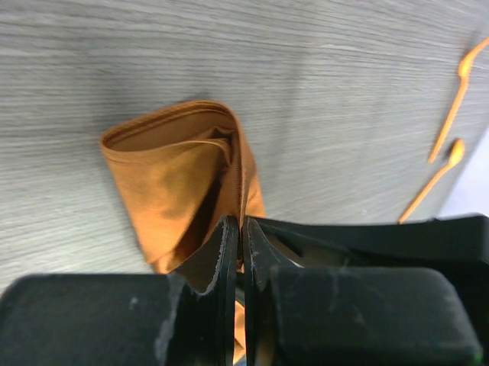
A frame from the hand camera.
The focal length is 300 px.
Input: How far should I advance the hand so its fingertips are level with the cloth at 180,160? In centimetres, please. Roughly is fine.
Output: 4 centimetres
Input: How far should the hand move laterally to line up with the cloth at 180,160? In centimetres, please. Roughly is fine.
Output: 3 centimetres to the left
